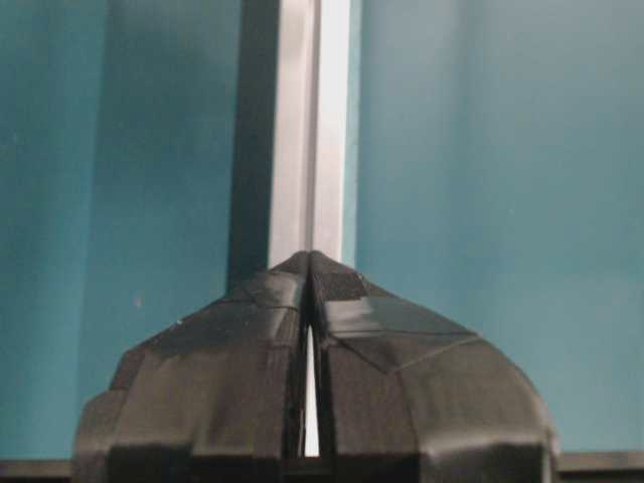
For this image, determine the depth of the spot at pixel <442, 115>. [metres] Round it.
About 0.32 metres
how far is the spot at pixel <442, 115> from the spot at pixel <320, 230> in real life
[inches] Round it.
About 3 inches
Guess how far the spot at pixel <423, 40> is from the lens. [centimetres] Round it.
About 32 centimetres
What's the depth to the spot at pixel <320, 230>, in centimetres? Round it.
About 29 centimetres
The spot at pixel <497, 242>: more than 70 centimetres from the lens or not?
No
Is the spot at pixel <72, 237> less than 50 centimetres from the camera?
Yes
